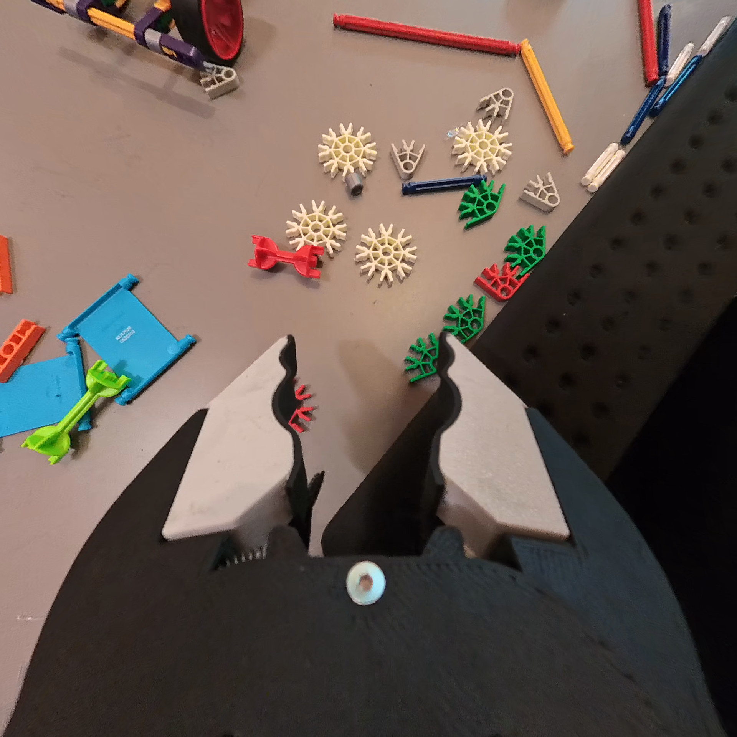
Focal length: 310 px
what depth is the spot at pixel (237,362) at
19 centimetres.
how far away is the spot at pixel (603,228) from the camera in this shot
18 centimetres.
How far does the spot at pixel (724,18) sit from the spot at pixel (250,206)?
36 centimetres.
How much is the distance from the spot at pixel (657,123) to the spot at pixel (512,161)?
9 centimetres.
